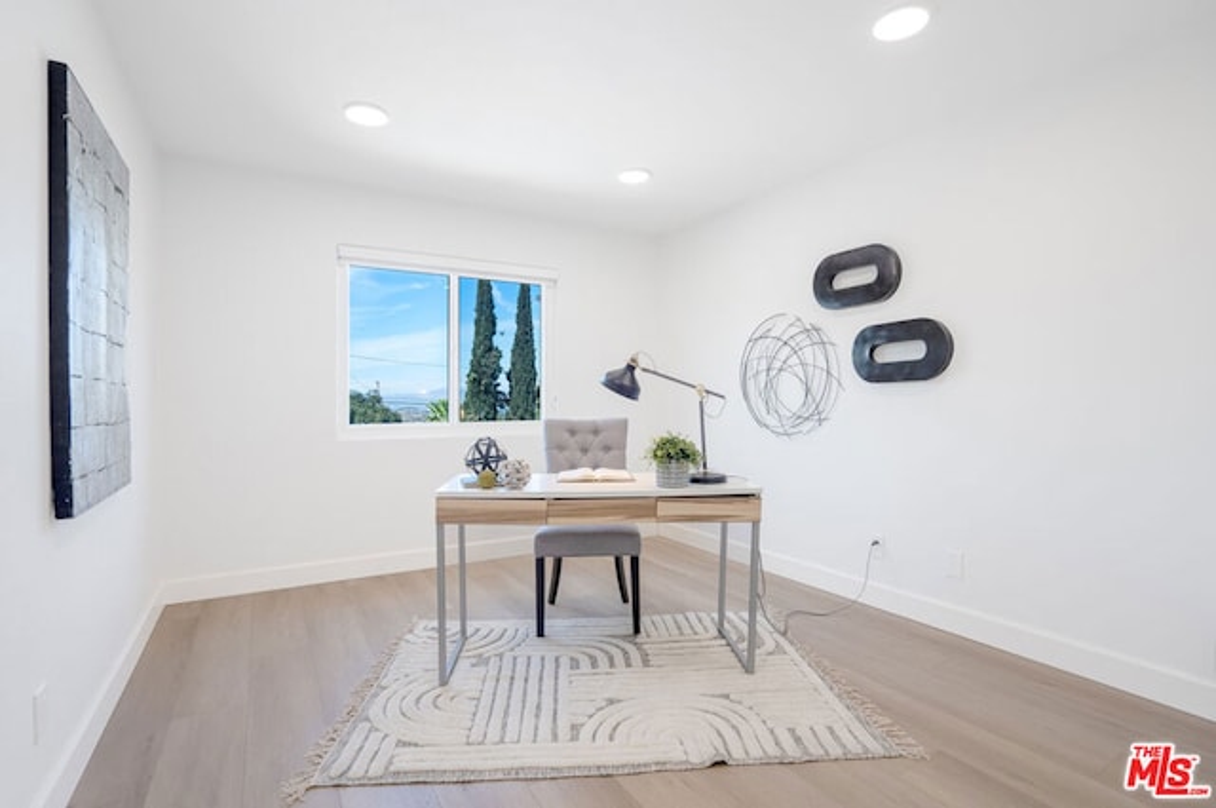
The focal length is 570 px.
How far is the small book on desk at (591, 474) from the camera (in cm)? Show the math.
Endpoints: (557, 475), (632, 475)
Physical span ~ 32.2 cm
Apparent span = 632 - 557 = 75 px
Distance = focal length * physical span / apparent span = 570 * 32.2 / 75 = 244.7 cm
